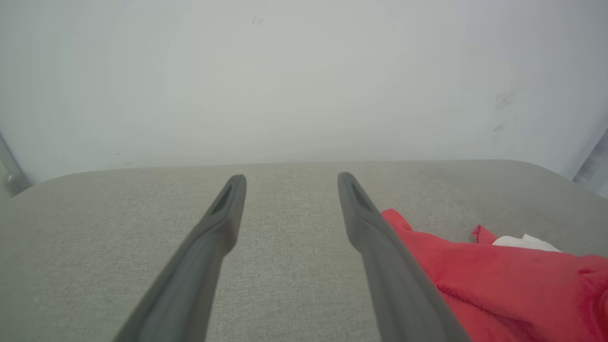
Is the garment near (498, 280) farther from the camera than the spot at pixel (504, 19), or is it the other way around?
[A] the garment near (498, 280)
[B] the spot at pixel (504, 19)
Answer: B
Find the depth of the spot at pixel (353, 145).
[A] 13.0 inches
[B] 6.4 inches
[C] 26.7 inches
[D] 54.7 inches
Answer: C
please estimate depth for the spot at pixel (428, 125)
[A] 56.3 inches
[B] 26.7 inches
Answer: B
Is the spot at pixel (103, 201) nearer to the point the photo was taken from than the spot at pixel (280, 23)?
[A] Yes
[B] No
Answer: A
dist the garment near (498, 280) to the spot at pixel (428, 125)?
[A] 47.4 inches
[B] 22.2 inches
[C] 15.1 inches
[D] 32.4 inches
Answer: B
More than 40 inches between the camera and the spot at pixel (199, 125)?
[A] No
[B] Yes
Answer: A
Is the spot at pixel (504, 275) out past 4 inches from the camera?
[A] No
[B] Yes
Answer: B
